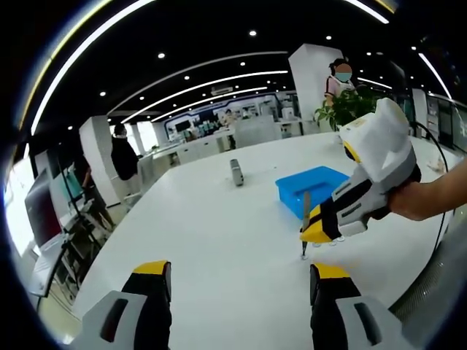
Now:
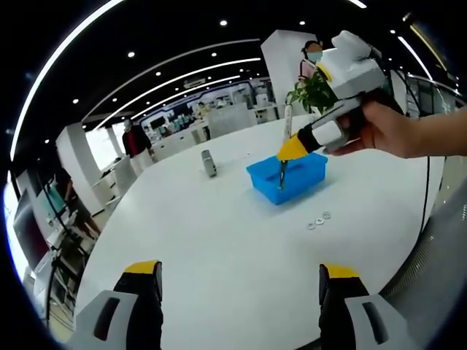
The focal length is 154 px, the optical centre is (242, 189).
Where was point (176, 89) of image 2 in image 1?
[204, 95]
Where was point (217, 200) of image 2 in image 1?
[242, 209]
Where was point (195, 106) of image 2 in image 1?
[221, 113]
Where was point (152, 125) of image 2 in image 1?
[177, 127]
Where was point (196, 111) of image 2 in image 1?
[222, 118]
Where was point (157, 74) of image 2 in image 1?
[186, 77]
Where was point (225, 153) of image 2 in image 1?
[252, 164]
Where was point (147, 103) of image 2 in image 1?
[174, 105]
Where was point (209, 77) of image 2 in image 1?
[237, 86]
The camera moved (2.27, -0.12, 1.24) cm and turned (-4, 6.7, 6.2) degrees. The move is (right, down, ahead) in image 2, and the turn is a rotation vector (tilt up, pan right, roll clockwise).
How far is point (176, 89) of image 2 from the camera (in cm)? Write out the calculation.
Match in image 1: (204, 95)
Lens distortion: too large to triangulate
Depth by eye ~ 420.7 cm
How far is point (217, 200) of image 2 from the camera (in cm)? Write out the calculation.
Match in image 1: (242, 209)
Lens distortion: small
With the camera's turn undone = (242, 209) rotated by (4, -6.7, -6.2) degrees = (226, 199)
Parallax in x = 226 - 217 = 9 px, too small to triangulate
Depth by eye ~ 39.3 cm
